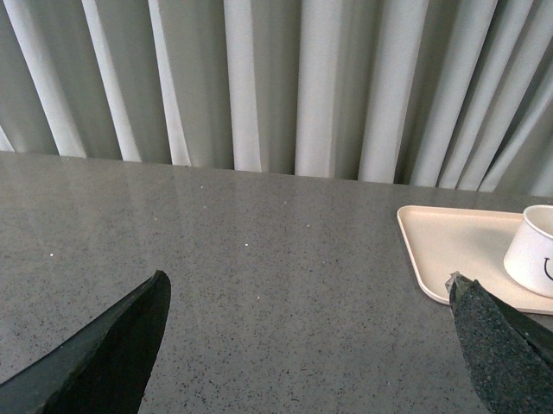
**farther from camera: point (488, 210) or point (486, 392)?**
point (488, 210)

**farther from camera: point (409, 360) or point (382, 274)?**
point (382, 274)

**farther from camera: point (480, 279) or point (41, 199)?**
point (41, 199)

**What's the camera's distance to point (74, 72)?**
26.9 inches

